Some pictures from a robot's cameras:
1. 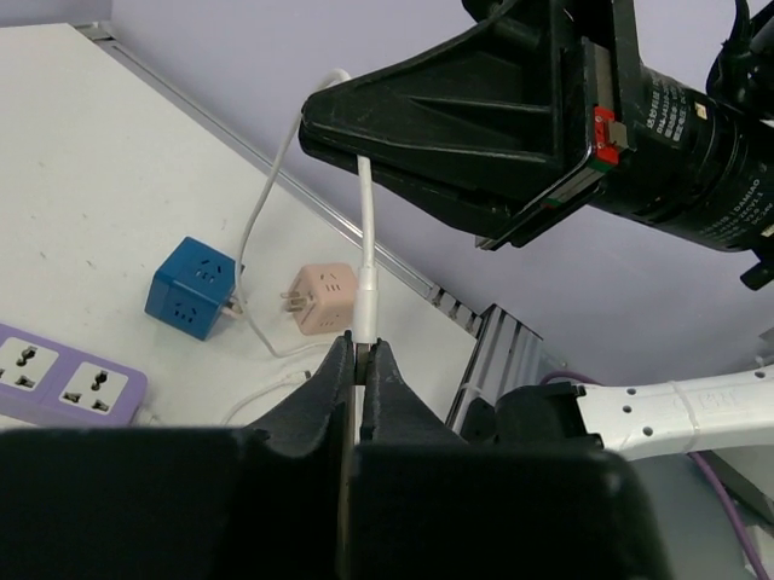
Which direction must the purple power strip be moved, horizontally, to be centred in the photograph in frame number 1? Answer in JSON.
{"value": "right"}
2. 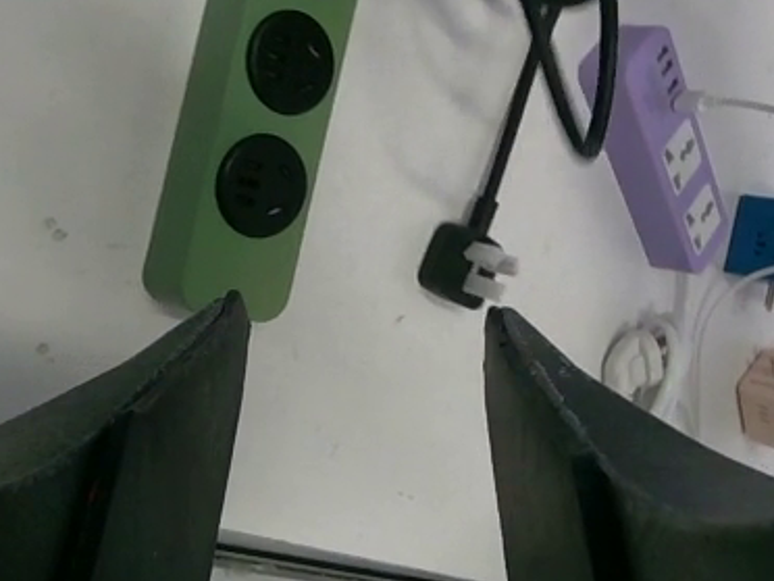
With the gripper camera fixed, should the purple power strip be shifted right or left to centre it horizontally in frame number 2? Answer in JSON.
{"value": "left"}
